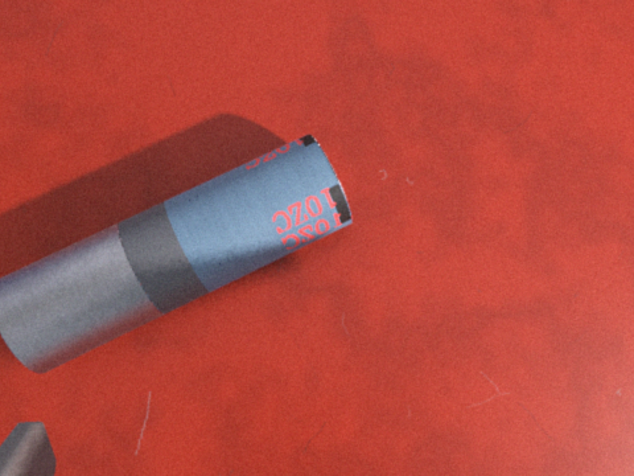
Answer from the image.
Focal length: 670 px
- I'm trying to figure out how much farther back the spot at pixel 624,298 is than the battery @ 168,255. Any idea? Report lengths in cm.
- 2.2 centimetres
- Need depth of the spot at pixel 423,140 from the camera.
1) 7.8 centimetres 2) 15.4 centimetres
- 2
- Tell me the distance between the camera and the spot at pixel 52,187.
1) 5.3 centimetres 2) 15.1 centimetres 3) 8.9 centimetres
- 2
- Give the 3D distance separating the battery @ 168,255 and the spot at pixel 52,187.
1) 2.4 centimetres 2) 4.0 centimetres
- 2
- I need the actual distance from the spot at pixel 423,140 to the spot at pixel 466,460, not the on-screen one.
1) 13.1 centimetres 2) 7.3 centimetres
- 2
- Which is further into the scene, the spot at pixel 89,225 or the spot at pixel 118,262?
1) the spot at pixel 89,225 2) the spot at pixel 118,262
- 1
